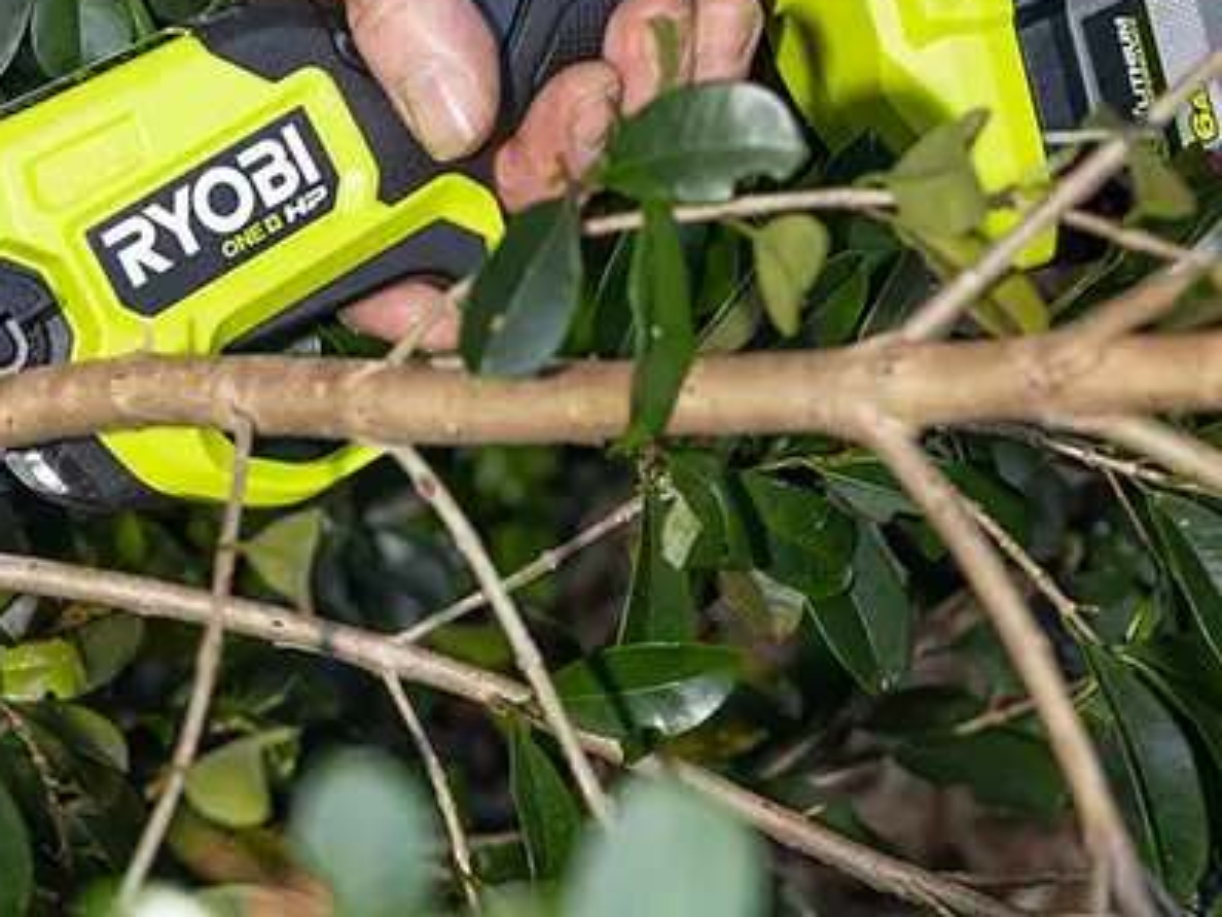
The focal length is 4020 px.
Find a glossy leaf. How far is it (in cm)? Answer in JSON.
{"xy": [1158, 776], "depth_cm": 90.8}
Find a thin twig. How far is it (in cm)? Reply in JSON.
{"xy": [202, 677], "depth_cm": 70.7}
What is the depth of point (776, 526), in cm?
92.7
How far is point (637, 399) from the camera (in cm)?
72.0
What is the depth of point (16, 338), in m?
0.886
